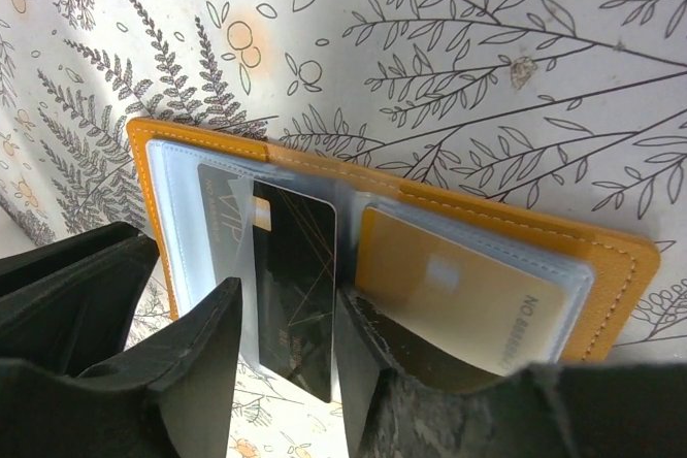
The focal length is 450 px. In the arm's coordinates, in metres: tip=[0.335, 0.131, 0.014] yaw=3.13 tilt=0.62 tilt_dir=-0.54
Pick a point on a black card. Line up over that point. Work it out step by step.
Black card: at (294, 280)
Going straight down, the gripper lands at: (289, 285)
Gap right in the image ≈ 0.002 m
Gap up in the image ≈ 0.003 m
Image right, in the arm's axes = (cos(yaw), sin(yaw)) = (cos(3.13), sin(3.13)) = (-1.000, 0.012)
Image up, in the arm's axes = (-sin(yaw), cos(yaw)) = (-0.012, -1.000)
Move = gap right · image right + gap up · image up = 0.002 · (-1.000, 0.012) + 0.003 · (-0.012, -1.000) = (-0.002, -0.003) m
Goal = tip + move = (0.335, 0.131) + (-0.002, -0.003) = (0.333, 0.128) m
Length of the move = √((-0.002)² + (-0.003)²) = 0.004 m
Already lined up (within 0.02 m)? 0.004 < 0.02, so yes
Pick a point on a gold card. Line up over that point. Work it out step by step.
Gold card: at (457, 290)
Going straight down, the gripper lands at: (289, 285)
Gap right in the image ≈ 0.052 m
Gap up in the image ≈ 0.022 m
Image right, in the arm's axes = (cos(yaw), sin(yaw)) = (cos(3.13), sin(3.13)) = (-1.000, 0.012)
Image up, in the arm's axes = (-sin(yaw), cos(yaw)) = (-0.012, -1.000)
Move = gap right · image right + gap up · image up = 0.052 · (-1.000, 0.012) + 0.022 · (-0.012, -1.000) = (-0.052, -0.021) m
Goal = tip + move = (0.335, 0.131) + (-0.052, -0.021) = (0.283, 0.110) m
Length of the move = √((-0.052)² + (-0.021)²) = 0.056 m
Already lined up (within 0.02 m)? 0.056 ≥ 0.02, so no
